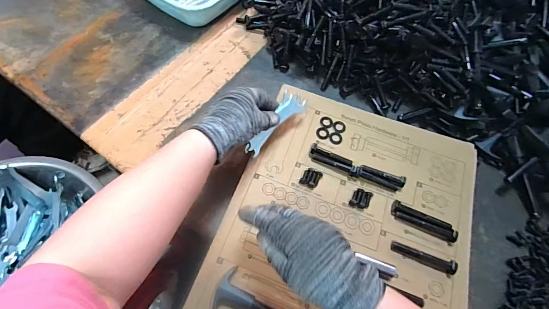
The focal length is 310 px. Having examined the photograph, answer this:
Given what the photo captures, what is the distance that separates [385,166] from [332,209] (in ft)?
0.337

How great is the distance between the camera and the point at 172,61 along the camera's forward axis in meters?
0.535

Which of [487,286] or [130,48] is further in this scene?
[130,48]

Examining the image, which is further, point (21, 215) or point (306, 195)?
point (21, 215)

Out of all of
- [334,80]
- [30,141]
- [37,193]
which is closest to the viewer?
[334,80]

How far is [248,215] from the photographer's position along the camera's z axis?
310 millimetres

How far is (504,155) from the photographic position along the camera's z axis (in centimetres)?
49.7

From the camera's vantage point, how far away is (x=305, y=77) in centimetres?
53.9

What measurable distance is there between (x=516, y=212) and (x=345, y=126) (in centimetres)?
27.4

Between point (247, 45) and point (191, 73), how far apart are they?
0.380ft

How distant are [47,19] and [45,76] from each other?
0.463ft

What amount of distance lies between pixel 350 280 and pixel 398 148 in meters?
0.261

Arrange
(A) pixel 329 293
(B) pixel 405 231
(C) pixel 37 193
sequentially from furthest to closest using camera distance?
(C) pixel 37 193
(B) pixel 405 231
(A) pixel 329 293

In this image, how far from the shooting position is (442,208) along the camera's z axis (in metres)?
0.429

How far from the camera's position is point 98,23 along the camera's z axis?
1.843ft

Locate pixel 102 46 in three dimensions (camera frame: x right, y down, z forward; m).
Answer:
(-0.305, -0.190, 0.542)

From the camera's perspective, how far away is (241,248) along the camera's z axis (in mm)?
381

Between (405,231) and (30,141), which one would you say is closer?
(405,231)

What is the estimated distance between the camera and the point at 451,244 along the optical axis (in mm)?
407

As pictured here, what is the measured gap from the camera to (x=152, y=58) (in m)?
0.537

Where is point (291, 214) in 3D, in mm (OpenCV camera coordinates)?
(16, 56, 297)

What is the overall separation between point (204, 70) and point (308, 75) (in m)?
0.178

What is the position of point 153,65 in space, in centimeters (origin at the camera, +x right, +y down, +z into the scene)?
(-20.7, -15.3, 52.9)
